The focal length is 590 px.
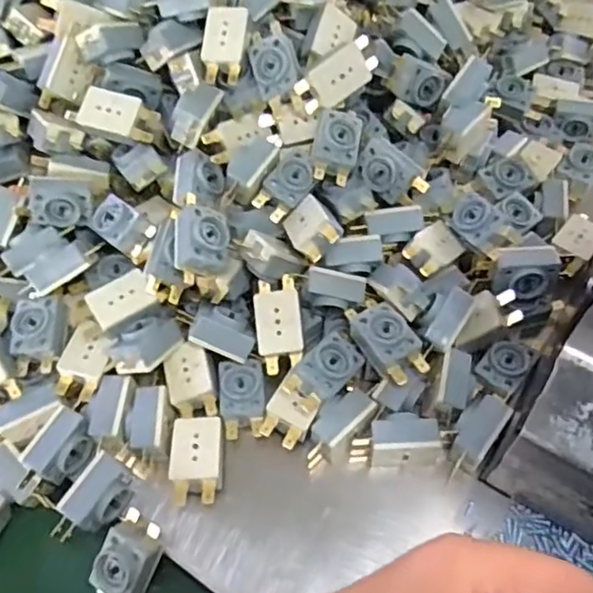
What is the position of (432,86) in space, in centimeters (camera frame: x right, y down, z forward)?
(9.6, -14.8, 41.7)

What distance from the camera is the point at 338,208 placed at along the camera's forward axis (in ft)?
1.248

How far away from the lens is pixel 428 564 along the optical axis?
0.200 meters

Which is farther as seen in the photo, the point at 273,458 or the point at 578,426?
the point at 273,458

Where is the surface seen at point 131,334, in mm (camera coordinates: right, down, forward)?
(-96, 22, 346)

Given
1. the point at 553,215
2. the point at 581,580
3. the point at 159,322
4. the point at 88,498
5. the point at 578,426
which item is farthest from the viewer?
the point at 553,215

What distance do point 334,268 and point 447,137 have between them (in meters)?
0.119

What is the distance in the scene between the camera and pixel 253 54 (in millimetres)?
387

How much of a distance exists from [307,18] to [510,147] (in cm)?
17.7

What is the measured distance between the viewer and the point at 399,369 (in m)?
0.334

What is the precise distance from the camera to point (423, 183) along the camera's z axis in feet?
1.263

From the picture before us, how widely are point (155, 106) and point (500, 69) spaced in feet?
0.908

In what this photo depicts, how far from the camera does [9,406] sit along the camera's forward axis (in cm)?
34.4

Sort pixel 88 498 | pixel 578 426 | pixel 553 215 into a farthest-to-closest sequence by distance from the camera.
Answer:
pixel 553 215
pixel 88 498
pixel 578 426

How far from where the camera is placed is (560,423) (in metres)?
0.269

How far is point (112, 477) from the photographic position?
31.8 cm

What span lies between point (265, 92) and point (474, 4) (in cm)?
21.6

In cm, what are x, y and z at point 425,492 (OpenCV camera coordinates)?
(7.5, 11.3, 34.3)

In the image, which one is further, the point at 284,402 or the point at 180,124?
the point at 180,124

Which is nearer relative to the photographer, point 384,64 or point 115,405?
point 115,405

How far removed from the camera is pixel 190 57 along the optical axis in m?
0.398

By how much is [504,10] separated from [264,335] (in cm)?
33.8

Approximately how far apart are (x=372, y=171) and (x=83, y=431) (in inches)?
9.33
